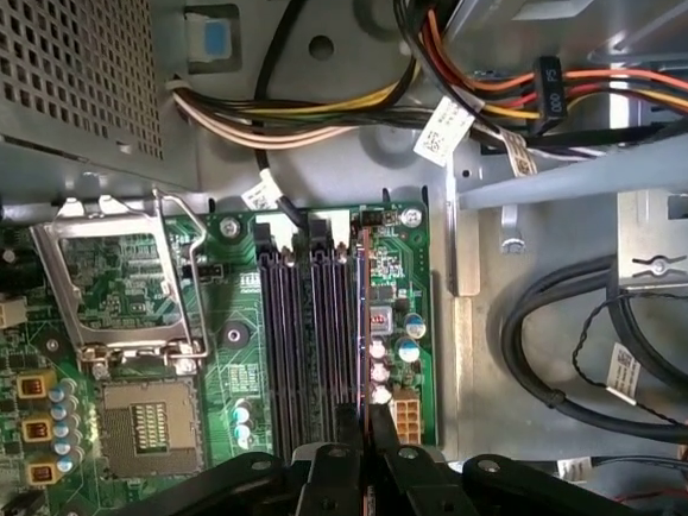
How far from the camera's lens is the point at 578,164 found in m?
0.096

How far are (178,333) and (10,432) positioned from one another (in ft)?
0.283

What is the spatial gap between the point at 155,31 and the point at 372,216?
99 mm

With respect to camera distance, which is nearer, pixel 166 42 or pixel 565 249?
pixel 166 42

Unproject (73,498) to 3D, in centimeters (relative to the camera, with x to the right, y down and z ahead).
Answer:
(-11.5, 10.2, 19.0)

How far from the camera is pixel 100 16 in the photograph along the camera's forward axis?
115 mm

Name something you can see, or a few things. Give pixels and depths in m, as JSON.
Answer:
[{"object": "green motherboard", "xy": [231, 375], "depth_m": 0.189}, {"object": "open CPU socket", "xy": [146, 425], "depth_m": 0.189}, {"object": "white plug", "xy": [409, 413], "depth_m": 0.183}]

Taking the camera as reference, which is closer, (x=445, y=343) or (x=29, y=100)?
(x=29, y=100)

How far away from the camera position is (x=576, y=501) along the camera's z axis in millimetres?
89

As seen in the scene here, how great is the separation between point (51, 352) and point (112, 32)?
0.131 meters

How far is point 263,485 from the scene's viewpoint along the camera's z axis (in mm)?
96

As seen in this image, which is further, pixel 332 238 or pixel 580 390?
pixel 580 390

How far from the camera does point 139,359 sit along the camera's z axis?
0.609ft

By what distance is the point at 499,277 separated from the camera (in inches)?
8.02

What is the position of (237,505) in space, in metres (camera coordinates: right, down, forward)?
(-0.022, 0.050, 0.092)

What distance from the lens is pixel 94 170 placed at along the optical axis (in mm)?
112

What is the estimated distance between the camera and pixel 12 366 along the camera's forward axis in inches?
7.30

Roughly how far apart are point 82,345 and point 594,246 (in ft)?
0.705
